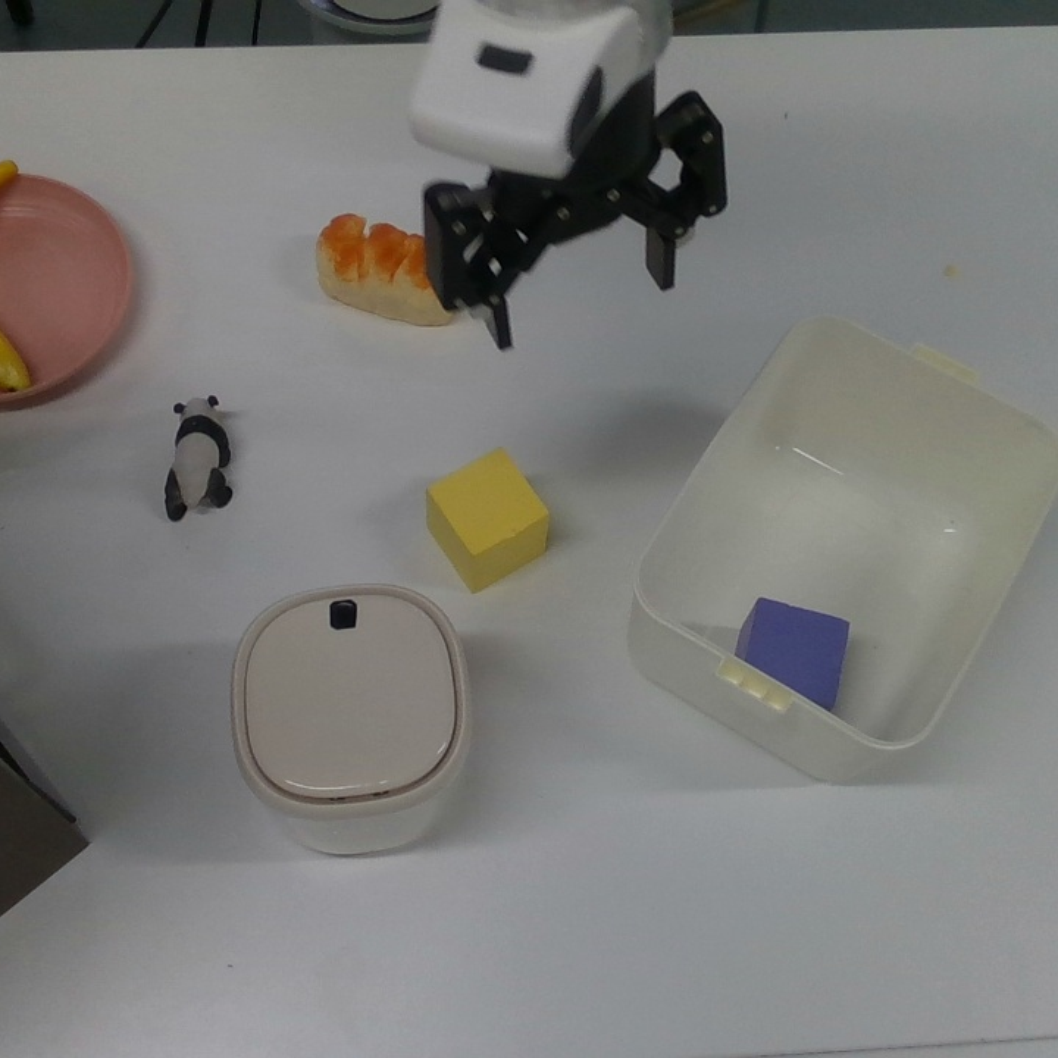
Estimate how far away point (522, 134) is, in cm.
48.1
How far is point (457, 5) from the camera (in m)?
0.500
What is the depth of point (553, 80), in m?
0.483
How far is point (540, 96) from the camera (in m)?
0.482
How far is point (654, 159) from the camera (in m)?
0.607
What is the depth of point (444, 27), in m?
0.499
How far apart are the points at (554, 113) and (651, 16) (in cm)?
6.3
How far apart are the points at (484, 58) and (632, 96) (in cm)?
7.8
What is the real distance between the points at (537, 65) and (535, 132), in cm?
2.7
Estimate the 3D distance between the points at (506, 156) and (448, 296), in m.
0.143
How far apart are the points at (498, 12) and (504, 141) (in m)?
0.052
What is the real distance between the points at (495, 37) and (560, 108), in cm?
4.0
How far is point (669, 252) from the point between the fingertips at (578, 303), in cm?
5.5
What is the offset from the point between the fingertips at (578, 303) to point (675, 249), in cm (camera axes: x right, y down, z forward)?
4.9, -2.5, -1.7
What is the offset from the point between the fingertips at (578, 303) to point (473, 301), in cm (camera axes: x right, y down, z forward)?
-5.4, 0.4, -2.8
